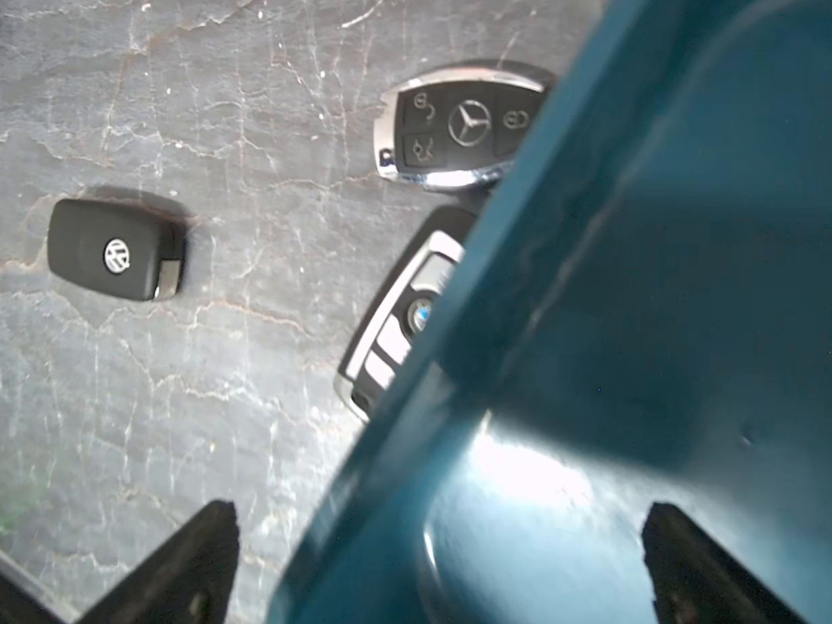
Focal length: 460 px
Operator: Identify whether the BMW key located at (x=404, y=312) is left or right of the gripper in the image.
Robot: The BMW key located at (x=404, y=312)? left.
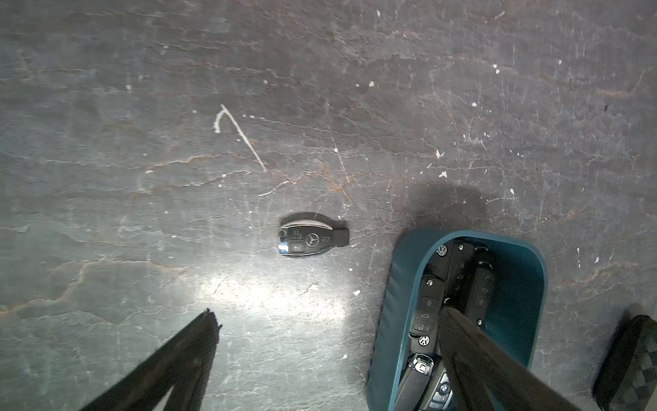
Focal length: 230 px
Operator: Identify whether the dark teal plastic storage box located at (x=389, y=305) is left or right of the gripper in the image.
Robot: The dark teal plastic storage box located at (x=389, y=305)? right.
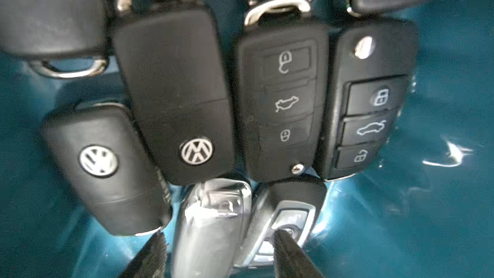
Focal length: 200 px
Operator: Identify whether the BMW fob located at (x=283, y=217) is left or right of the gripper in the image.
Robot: The BMW fob located at (x=283, y=217)? right.
